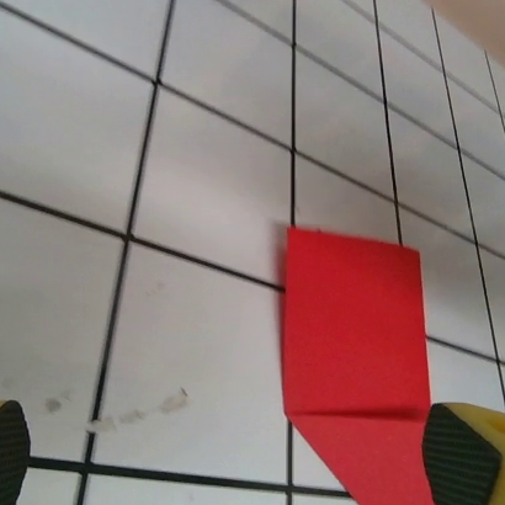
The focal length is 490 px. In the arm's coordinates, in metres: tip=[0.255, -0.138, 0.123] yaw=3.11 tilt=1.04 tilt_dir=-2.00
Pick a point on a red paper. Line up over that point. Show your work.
Red paper: at (356, 363)
Going straight down, the gripper lands at: (51, 452)
Offset right in the image ~ 0.160 m
Offset up in the image ~ 0.051 m
Image right, in the arm's axes = (cos(yaw), sin(yaw)) = (cos(3.11), sin(3.11)) = (-1.000, 0.032)
Image up, in the arm's axes = (-sin(yaw), cos(yaw)) = (-0.032, -1.000)
Move = offset right * image right + offset up * image up = 0.160 * (-1.000, 0.032) + 0.051 * (-0.032, -1.000) = (-0.162, -0.046) m
New position = tip + move = (0.255, -0.138) + (-0.162, -0.046) = (0.093, -0.184) m
Distance to move = sqrt((-0.162)**2 + (-0.046)**2) = 0.168 m
Lined up before the move (within 0.02 m)? 0.168 >= 0.02, so no
